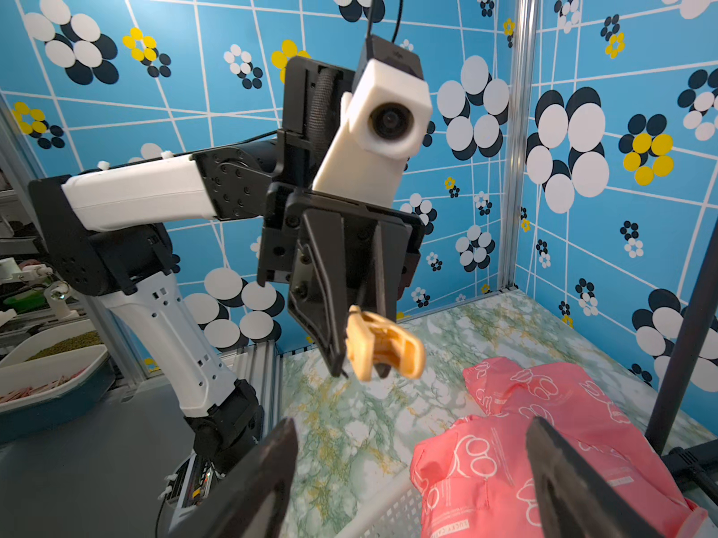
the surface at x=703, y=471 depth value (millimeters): 368
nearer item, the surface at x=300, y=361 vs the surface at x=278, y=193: surface at x=278, y=193
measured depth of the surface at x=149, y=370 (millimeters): 768
